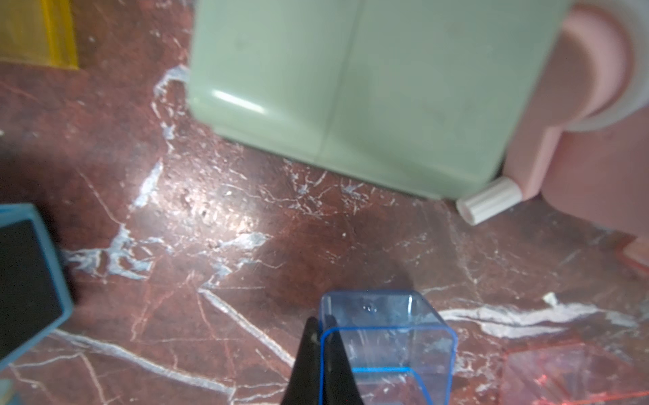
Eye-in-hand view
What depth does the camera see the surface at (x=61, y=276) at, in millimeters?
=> 96
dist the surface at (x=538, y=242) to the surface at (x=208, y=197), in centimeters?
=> 15.0
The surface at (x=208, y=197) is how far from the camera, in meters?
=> 0.094
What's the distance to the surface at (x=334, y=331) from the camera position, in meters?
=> 0.083
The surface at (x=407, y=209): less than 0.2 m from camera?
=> Yes
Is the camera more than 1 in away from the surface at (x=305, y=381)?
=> Yes
